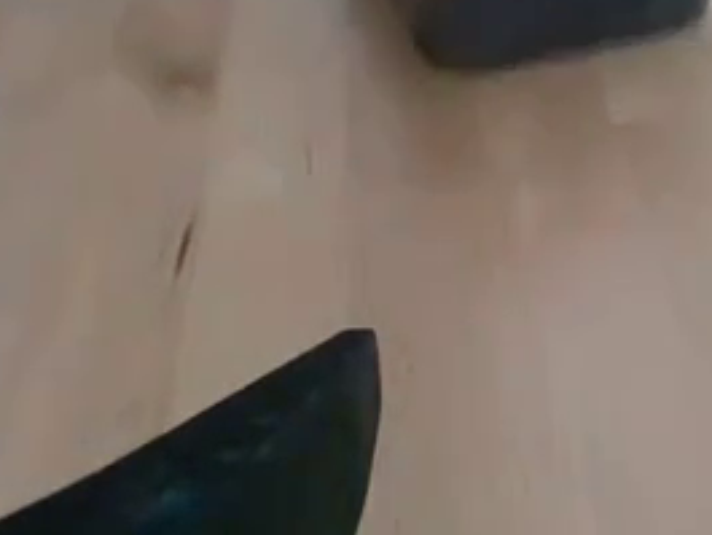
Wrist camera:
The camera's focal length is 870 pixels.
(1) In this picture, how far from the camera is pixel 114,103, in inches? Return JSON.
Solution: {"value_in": 13.6}
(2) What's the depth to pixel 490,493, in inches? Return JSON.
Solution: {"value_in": 8.5}
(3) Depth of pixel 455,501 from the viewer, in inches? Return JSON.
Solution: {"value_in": 8.5}
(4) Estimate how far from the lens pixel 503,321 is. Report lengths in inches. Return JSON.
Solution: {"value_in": 9.8}
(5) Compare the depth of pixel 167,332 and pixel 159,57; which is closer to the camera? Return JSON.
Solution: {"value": "pixel 167,332"}
